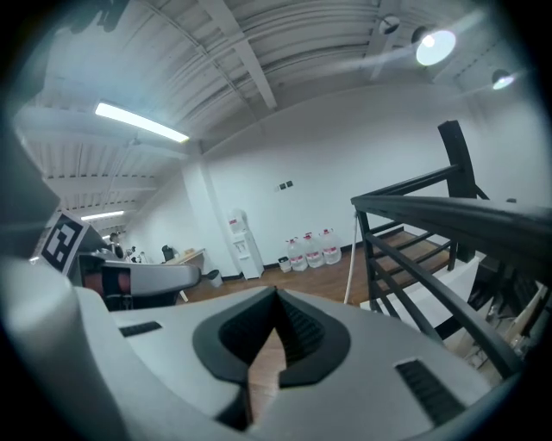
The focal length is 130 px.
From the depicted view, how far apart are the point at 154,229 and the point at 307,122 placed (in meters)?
4.835

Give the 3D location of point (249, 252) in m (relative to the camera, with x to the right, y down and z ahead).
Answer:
(-0.427, 0.586, 2.155)

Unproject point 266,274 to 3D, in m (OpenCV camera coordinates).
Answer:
(-0.140, 1.014, 2.243)

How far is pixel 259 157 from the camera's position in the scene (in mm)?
2140

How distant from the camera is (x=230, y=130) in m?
2.114

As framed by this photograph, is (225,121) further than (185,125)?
Yes

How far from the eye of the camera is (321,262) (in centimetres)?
192.9

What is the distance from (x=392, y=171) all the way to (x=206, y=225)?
346.3cm

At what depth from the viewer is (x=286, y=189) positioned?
6.959ft

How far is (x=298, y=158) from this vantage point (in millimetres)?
1995

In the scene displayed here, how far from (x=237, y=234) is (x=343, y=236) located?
5.936 feet

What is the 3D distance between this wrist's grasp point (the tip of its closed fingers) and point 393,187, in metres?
0.913

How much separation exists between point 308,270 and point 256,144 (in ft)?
7.605

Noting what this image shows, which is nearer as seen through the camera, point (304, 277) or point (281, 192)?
point (304, 277)

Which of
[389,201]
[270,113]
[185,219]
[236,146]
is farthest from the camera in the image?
[185,219]

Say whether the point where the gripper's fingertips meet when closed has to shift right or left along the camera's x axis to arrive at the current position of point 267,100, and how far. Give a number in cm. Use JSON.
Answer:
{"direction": "left", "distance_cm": 10.2}

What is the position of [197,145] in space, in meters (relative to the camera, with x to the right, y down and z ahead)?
(-1.566, -1.506, 2.217)

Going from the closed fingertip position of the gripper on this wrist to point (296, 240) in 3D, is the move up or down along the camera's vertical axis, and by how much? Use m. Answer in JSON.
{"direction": "down", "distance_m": 0.307}

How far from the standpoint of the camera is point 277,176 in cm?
212.3

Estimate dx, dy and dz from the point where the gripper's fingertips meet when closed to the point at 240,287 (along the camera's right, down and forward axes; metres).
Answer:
(-0.591, 1.143, 1.955)

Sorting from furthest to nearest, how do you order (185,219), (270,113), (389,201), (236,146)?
(185,219) → (236,146) → (270,113) → (389,201)

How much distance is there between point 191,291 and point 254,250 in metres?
1.770

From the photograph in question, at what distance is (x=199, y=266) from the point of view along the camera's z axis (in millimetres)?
2896

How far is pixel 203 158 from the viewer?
234.2 cm

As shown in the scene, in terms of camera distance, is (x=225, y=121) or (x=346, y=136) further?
(x=225, y=121)

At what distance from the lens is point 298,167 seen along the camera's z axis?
2019mm

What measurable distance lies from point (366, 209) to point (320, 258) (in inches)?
60.45
